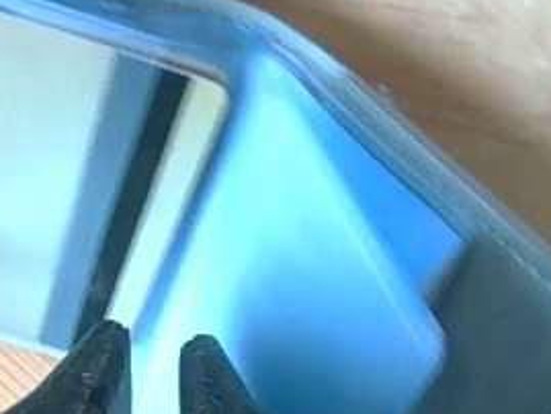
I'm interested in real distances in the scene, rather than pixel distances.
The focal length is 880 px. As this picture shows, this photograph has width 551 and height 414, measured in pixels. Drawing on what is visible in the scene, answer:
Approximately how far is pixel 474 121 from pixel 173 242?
2.25 inches

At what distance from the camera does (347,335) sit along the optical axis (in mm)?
138

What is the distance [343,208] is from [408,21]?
36 millimetres

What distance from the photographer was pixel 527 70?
0.139 metres

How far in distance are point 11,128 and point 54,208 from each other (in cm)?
1.9

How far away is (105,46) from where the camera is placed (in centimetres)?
14.0

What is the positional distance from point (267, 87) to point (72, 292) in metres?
0.067

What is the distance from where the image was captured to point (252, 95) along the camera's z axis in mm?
141

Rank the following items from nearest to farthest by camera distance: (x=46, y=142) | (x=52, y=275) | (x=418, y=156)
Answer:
(x=418, y=156) < (x=46, y=142) < (x=52, y=275)

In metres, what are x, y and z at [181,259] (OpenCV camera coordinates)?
(-0.018, 0.010, 0.164)

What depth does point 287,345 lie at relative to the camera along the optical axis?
0.479ft

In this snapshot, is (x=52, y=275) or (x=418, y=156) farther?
(x=52, y=275)

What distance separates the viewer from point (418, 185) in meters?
0.132

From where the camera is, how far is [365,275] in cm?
13.4

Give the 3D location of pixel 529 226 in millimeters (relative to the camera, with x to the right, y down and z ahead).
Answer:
(39, 3, 141)

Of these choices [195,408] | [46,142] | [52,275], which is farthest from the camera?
[52,275]

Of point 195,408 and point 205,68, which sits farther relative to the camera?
point 205,68

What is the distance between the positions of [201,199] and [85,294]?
0.129ft

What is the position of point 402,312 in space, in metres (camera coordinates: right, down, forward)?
(0.018, 0.016, 0.131)

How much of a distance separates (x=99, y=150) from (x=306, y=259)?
0.138 ft

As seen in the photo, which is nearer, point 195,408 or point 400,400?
point 195,408

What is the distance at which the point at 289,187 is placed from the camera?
0.140 metres

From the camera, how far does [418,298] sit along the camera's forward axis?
0.436ft
